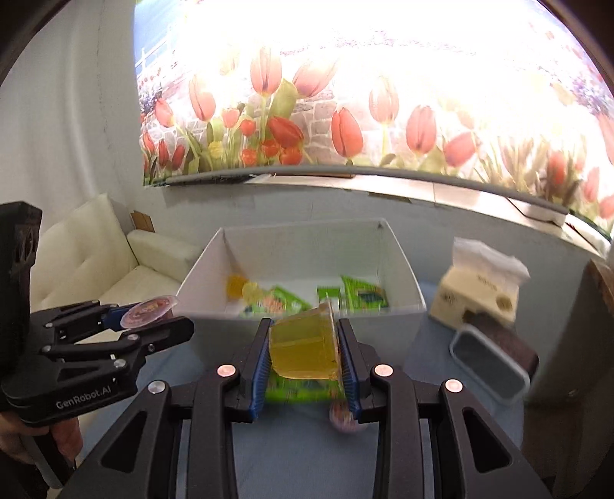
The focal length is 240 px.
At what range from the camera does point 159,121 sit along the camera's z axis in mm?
524

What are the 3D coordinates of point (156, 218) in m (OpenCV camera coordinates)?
(-0.681, -0.219, 0.937)

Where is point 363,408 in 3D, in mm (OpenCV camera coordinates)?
(19, 44, 61)

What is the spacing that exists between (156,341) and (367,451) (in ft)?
0.787

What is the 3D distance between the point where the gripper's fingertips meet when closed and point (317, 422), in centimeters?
18.3

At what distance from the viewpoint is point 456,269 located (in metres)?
0.303

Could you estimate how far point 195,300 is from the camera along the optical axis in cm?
30.1

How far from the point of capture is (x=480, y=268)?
0.871ft

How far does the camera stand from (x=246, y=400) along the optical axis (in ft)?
0.211

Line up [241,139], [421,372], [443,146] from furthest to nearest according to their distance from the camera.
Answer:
[241,139], [443,146], [421,372]

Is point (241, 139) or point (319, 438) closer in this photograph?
point (319, 438)

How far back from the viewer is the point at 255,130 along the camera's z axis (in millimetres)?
457

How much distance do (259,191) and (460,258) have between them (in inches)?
19.48

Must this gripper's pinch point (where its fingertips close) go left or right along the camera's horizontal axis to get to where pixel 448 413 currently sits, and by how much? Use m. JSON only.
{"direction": "right", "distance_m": 0.042}

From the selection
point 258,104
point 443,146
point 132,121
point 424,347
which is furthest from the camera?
point 132,121

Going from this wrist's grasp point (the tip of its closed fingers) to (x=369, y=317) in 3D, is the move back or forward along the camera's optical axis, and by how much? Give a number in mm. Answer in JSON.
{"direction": "forward", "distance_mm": 89}

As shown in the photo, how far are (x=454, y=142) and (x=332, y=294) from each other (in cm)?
36.1

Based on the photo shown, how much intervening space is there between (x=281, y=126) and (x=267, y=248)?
0.858 ft

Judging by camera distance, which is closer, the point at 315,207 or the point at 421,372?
the point at 421,372

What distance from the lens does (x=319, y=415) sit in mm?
242

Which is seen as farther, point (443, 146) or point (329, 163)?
point (329, 163)

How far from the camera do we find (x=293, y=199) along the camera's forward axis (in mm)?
561

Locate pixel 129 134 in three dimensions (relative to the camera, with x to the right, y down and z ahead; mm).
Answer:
(-769, -582, 718)

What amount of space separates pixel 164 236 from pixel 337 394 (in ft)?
3.382

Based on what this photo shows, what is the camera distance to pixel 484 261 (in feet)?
0.824

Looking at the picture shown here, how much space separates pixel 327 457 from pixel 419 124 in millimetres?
516

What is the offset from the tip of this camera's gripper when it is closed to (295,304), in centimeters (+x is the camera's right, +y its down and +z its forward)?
(-1.2, 2.7, 24.4)
